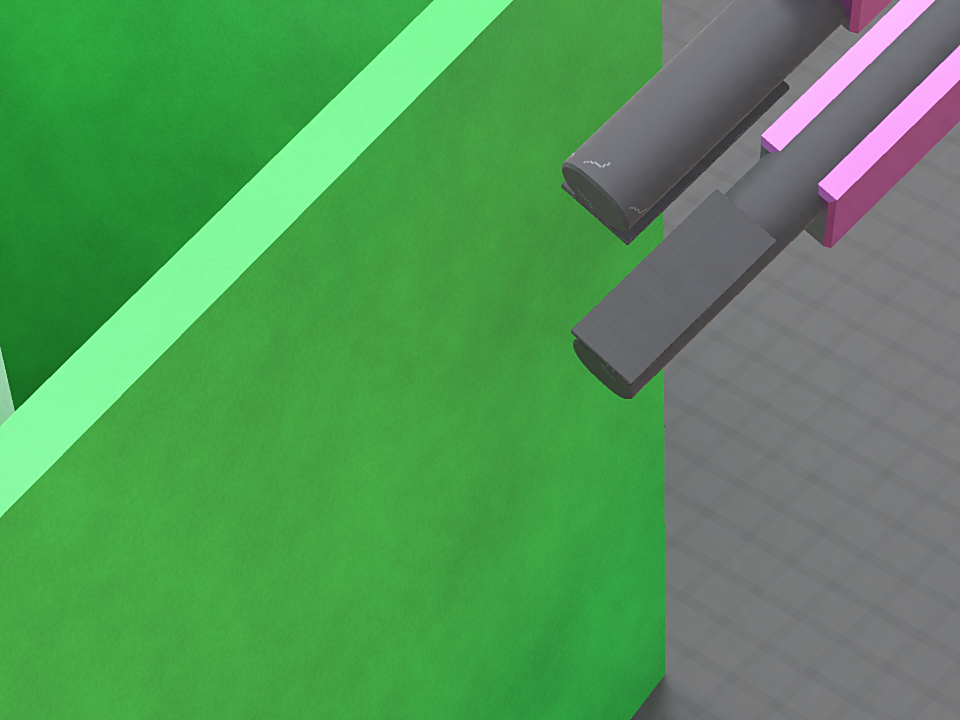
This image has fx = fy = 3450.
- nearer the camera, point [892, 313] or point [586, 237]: Point [586, 237]
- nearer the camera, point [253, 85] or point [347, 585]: Point [347, 585]
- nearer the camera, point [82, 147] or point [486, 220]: Point [486, 220]
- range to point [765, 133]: 598 mm
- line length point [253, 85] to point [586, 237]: 91 mm
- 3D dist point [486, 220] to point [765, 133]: 52 mm
